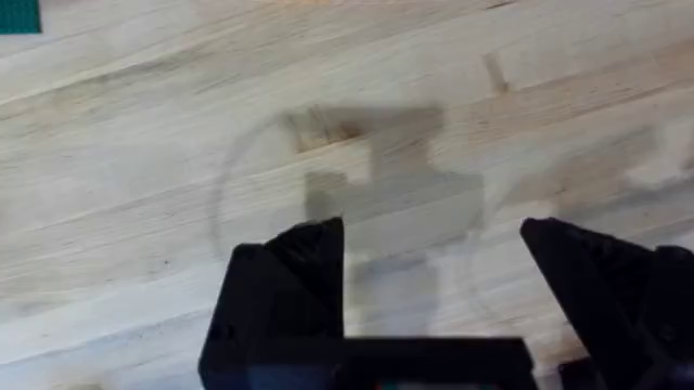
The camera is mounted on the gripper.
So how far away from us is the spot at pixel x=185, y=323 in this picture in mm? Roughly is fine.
I'd say 451 millimeters.
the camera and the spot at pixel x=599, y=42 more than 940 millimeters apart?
no
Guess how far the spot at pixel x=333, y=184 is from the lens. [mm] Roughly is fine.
435 millimeters from the camera.
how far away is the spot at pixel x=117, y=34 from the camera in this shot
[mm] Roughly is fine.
417 millimeters.
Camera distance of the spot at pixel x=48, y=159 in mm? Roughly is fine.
I'd say 430 millimeters.
